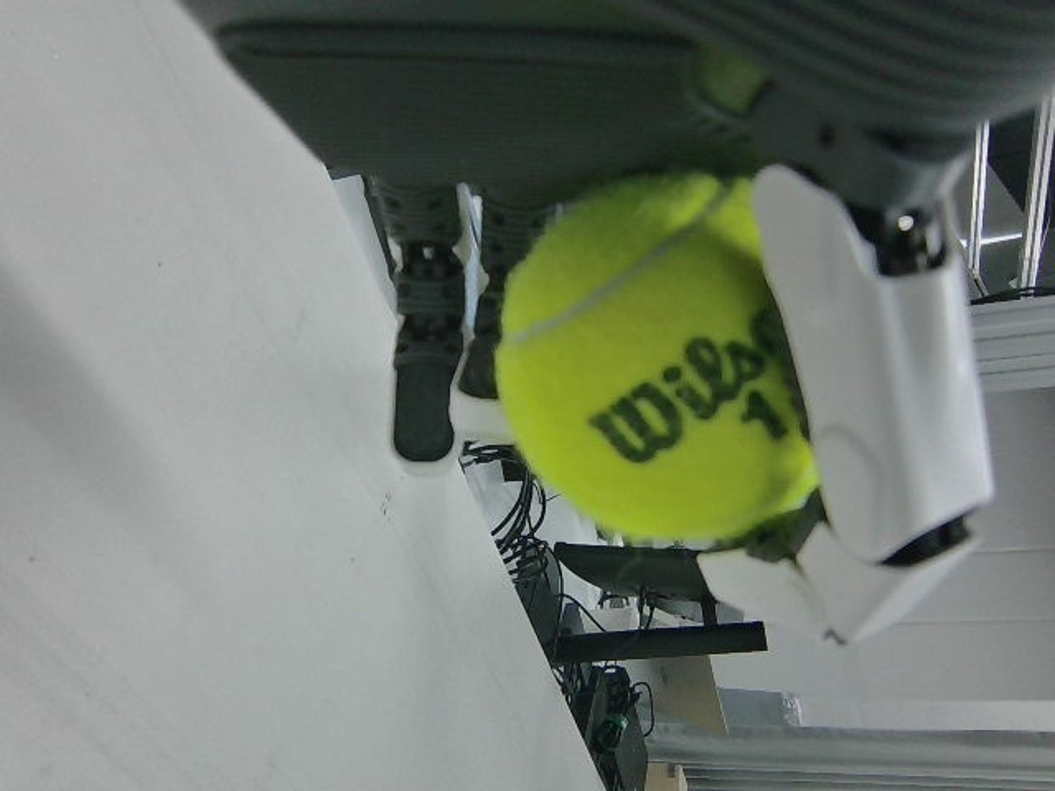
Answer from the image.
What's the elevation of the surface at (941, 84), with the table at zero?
about 31.7 centimeters
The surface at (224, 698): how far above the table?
about 0.0 centimeters
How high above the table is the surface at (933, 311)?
about 31.8 centimeters
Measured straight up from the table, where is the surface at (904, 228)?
about 31.6 centimeters
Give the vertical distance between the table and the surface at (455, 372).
about 23.9 centimeters
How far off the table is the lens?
about 30.2 centimeters
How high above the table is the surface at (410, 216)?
about 24.0 centimeters
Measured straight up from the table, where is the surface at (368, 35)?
about 26.6 centimeters
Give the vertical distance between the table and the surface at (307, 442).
about 0.0 centimeters
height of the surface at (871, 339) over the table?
about 31.2 centimeters
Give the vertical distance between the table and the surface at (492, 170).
about 27.2 centimeters
